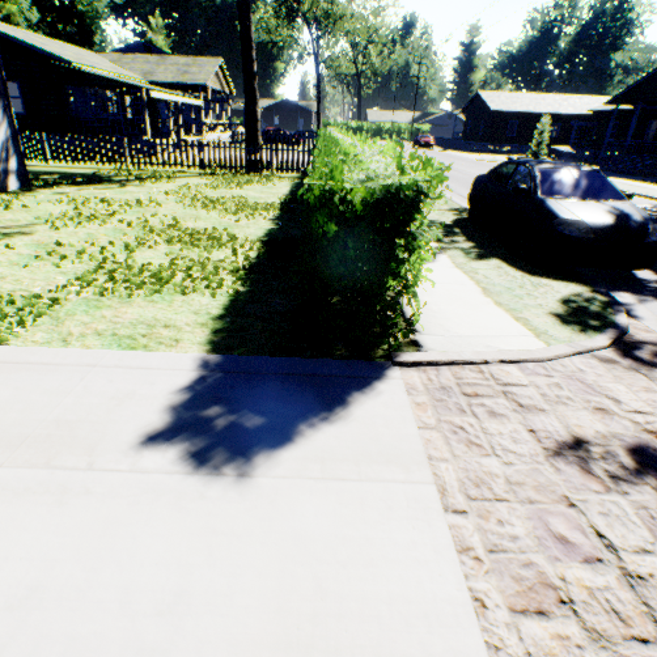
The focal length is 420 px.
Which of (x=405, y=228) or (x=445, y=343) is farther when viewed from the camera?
(x=445, y=343)

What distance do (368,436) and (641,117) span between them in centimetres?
4575

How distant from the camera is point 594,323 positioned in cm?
507

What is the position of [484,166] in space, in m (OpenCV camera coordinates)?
(10.78, -11.18, 29.26)

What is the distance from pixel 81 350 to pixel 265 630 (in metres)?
3.24

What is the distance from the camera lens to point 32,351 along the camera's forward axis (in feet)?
13.0

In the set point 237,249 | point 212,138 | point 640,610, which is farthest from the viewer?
point 212,138

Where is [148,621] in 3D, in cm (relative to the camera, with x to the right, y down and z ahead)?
(-83, 134, 190)

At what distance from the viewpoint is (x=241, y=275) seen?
242 inches

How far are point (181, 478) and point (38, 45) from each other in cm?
2852

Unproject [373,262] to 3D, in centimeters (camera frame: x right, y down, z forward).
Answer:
(40, -59, 377)

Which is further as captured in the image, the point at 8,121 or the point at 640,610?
the point at 8,121

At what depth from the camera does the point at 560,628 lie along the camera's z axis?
6.52 ft

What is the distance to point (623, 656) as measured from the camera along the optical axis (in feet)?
6.20

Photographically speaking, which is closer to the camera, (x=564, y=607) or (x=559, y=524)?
(x=564, y=607)

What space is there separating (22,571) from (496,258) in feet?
24.6

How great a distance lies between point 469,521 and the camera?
2.51 m

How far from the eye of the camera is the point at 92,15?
51.7 m

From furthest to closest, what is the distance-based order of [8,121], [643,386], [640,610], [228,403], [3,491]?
[8,121] > [643,386] > [228,403] > [3,491] > [640,610]

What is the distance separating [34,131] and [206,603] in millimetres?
28857

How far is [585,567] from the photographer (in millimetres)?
2267

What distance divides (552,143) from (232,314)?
57.0 m

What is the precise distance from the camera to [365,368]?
4.02 meters
